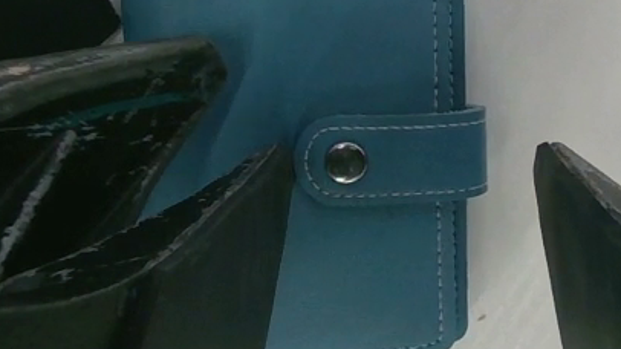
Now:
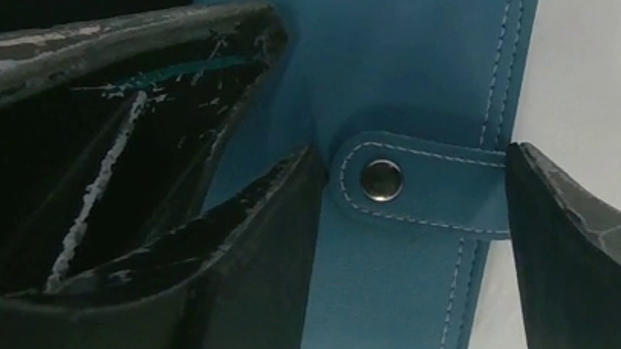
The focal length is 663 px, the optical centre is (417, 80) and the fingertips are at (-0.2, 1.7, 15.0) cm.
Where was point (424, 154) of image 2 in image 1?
[382, 129]
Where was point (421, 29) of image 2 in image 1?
[358, 9]
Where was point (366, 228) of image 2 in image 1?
[338, 211]
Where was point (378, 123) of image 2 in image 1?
[332, 107]
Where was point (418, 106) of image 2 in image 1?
[364, 85]
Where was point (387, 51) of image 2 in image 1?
[330, 36]
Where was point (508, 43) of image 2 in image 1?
[442, 3]
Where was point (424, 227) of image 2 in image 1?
[397, 198]
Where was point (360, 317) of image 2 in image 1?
[338, 299]
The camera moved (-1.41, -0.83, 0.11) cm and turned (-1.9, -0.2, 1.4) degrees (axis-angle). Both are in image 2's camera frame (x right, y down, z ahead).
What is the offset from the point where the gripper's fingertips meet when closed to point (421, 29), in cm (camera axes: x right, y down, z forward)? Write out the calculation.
Match in image 1: (358, 9)
Lens distortion: small
With the camera's turn undone = (358, 9) rotated by (1.9, 0.2, -1.4) degrees = (358, -12)
Shift in x = 358 - 421 = -63 px
Pixels from centre = 358 - 417 = -59 px
Depth = (focal length * move right - pixels from centre * move ahead) / shift = (663 * (-1.41) - (-59) * 0.11) / (-63) = (-934.83 - (-6.49)) / (-63) = -928.34 / (-63) = 14.7 cm
Right of the camera = (x - centre x) * depth / focal length = (421 - 417) * 14.7 / 663 = 0.1 cm
Down from the camera = (y - centre y) * depth / focal length = (29 - 80) * 14.7 / 663 = -1.1 cm
From the fingertips = (right, down, depth) - fingertips = (0.1, -1.1, 14.7) - (-0.2, 1.7, 15.0) = (0.3, -2.8, -0.3) cm
Between the fingers? no
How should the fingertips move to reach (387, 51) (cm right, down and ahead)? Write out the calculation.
Match in image 1: (330, 36)
Lens distortion: small
With the camera's turn undone = (330, 36) rotated by (1.9, 0.2, -1.4) degrees = (331, 16)
Shift in x = 331 - 387 = -56 px
Pixels from centre = 331 - 417 = -86 px
Depth = (focal length * move right - pixels from centre * move ahead) / shift = (663 * (-1.41) - (-86) * 0.11) / (-56) = (-934.83 - (-9.46)) / (-56) = -925.37 / (-56) = 16.5 cm
Right of the camera = (x - centre x) * depth / focal length = (387 - 417) * 16.5 / 663 = -0.7 cm
Down from the camera = (y - centre y) * depth / focal length = (51 - 80) * 16.5 / 663 = -0.7 cm
From the fingertips = (right, down, depth) - fingertips = (-0.7, -0.7, 16.5) - (-0.2, 1.7, 15.0) = (-0.5, -2.4, 1.5) cm
Between the fingers? no
